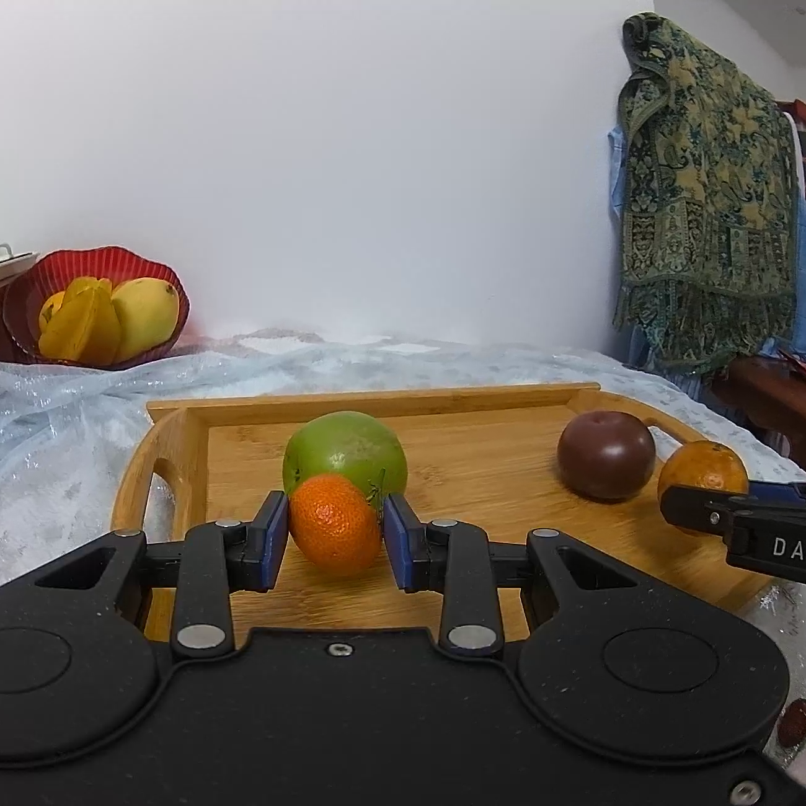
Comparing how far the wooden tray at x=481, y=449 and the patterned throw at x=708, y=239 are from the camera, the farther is the patterned throw.
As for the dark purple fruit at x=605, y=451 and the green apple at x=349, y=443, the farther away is the dark purple fruit.
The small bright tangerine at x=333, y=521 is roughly 2.8 cm across.
